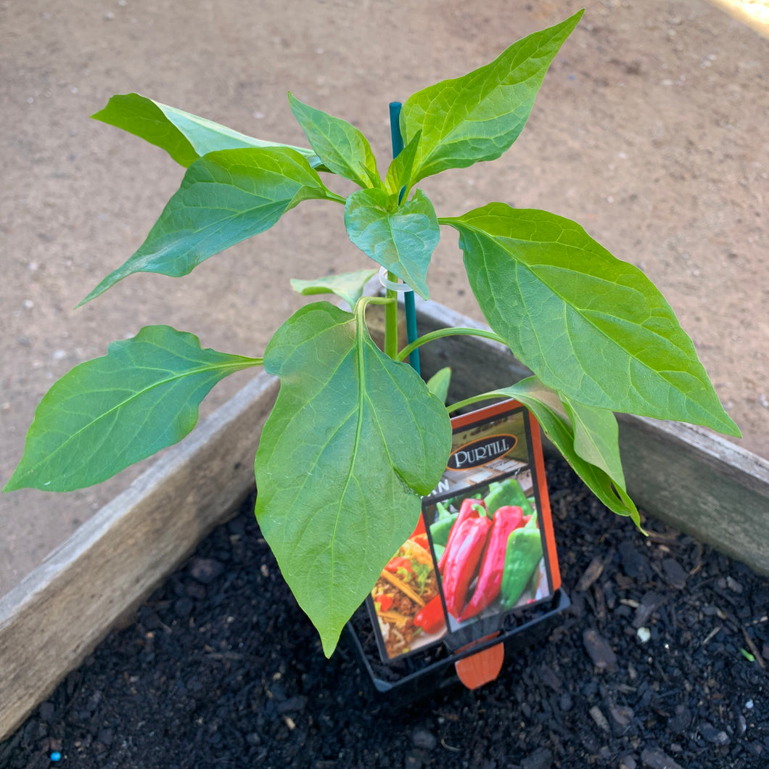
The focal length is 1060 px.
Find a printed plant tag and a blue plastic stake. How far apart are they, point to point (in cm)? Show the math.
Printed plant tag: pixel (472, 539), depth ≈ 49.8 cm
Blue plastic stake: pixel (408, 293), depth ≈ 48.7 cm
Difference in the image plane ≈ 11.8 cm
Depth difference = 49.8 - 48.7 = 1.1 cm
Straight-line distance = √(difference in the image plane² + depth difference²) = √(11.8² + 1.1²) = 11.9 cm
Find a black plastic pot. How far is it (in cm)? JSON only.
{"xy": [444, 656], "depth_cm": 54.0}
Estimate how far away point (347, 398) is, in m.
0.403
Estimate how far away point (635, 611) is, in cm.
57.1
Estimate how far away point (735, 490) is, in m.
0.545
